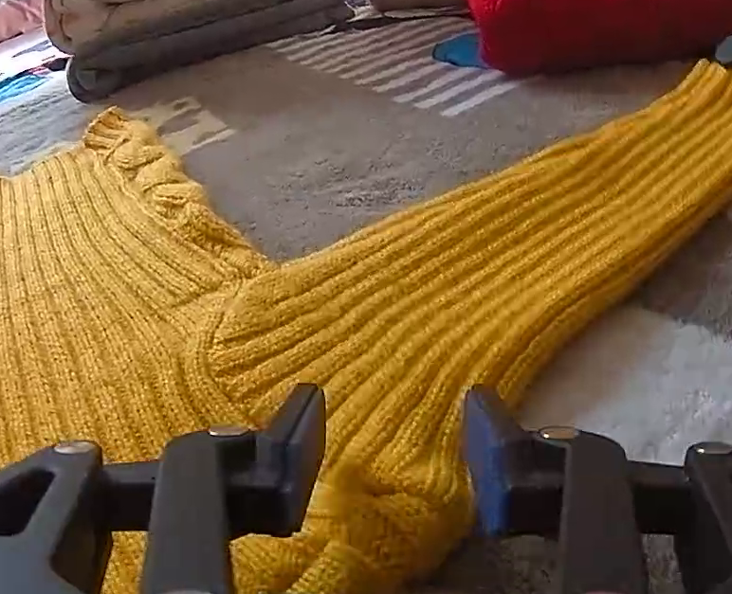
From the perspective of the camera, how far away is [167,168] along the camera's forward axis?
0.313 metres

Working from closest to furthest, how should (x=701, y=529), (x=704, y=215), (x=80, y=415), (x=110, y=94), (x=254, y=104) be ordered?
(x=701, y=529) < (x=80, y=415) < (x=704, y=215) < (x=254, y=104) < (x=110, y=94)

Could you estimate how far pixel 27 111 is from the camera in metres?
0.543

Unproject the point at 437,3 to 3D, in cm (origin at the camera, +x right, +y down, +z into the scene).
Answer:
(5.7, -23.7, 53.5)

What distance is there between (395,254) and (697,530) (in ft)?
0.508

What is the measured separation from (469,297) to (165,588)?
154 millimetres

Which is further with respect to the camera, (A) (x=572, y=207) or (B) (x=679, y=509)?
(A) (x=572, y=207)

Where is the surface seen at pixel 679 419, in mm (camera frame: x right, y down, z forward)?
(79, 32, 166)

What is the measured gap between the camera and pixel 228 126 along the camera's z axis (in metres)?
0.404

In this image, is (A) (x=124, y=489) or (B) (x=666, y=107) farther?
(B) (x=666, y=107)

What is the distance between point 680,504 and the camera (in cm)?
8.6

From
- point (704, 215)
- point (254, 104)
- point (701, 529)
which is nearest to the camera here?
point (701, 529)

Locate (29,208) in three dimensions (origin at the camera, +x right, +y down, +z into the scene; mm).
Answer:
(-173, -42, 333)

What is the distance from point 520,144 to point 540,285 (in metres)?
0.115

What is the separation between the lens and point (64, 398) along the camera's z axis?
202mm

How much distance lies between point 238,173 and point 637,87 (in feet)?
0.669

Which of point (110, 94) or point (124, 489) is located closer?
point (124, 489)

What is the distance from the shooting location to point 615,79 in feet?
1.112

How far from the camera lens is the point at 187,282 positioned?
238mm

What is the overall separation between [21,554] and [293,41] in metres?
0.520

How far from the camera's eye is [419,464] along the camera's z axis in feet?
0.515

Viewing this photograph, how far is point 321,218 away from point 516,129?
10.1cm

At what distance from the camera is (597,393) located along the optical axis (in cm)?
18.0
